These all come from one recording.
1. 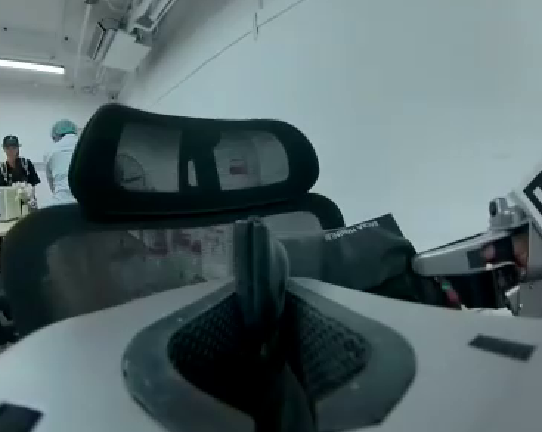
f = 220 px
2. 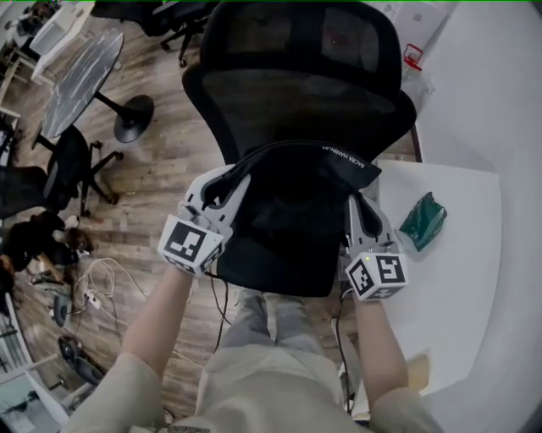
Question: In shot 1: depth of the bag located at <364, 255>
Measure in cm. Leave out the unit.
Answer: 26.7

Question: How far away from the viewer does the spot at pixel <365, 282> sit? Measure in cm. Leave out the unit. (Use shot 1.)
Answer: 26.1

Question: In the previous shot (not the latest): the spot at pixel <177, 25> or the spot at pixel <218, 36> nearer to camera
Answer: spot at pixel <218, 36>

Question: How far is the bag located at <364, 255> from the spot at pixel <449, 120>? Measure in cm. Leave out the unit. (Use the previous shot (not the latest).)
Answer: 93.7

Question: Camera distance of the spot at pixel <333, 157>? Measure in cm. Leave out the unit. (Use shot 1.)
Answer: 115.6

